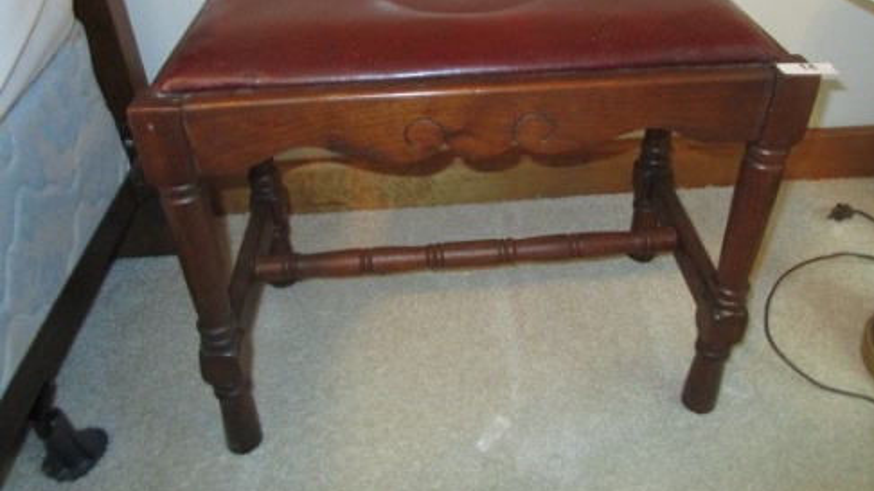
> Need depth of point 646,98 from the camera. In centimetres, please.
Roughly 70.8 cm.
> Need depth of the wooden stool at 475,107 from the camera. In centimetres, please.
Roughly 69.6 cm.
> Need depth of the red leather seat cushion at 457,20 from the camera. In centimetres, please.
Roughly 72.6 cm.
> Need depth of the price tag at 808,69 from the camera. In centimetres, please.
Roughly 71.0 cm.
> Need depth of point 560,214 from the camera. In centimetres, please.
Roughly 118.5 cm.
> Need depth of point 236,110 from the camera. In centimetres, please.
Roughly 67.9 cm.
